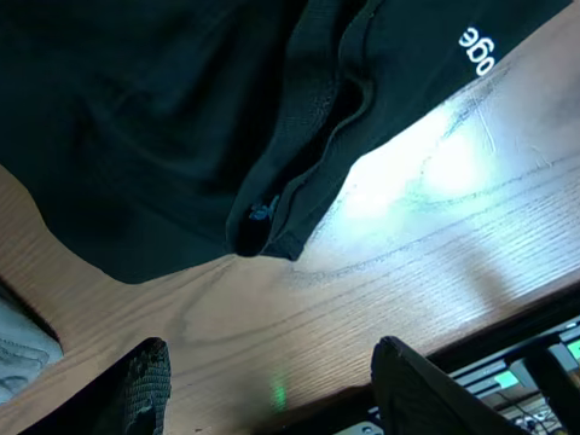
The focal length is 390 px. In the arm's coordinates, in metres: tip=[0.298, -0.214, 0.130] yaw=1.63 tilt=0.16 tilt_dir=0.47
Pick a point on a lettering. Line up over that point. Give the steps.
Lettering: pixel (476, 51)
Spot straight below the gripper: (255, 162)
Offset right in the image ~ 0.103 m
Offset up in the image ~ 0.045 m
Image right, in the arm's axes = (cos(yaw), sin(yaw)) = (cos(1.63), sin(1.63)) = (-0.059, 0.998)
Image up, in the arm's axes = (-sin(yaw), cos(yaw)) = (-0.998, -0.059)
Move = offset right * image right + offset up * image up = 0.103 * (-0.059, 0.998) + 0.045 * (-0.998, -0.059) = (-0.051, 0.100) m
New position = tip + move = (0.298, -0.214) + (-0.051, 0.100) = (0.247, -0.114) m
Length of the move = sqrt((-0.051)**2 + 0.100**2) = 0.112 m
Lined up to begin with (within 0.02 m)? 0.112 >= 0.02, so no
